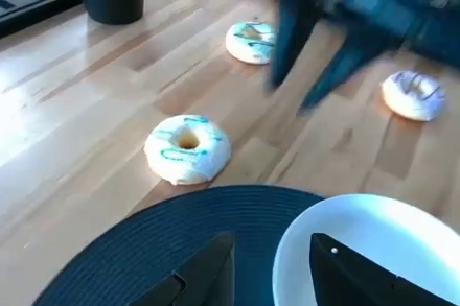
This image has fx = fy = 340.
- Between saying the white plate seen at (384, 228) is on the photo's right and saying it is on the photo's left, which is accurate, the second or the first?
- The first
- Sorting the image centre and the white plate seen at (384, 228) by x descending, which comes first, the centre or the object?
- The object
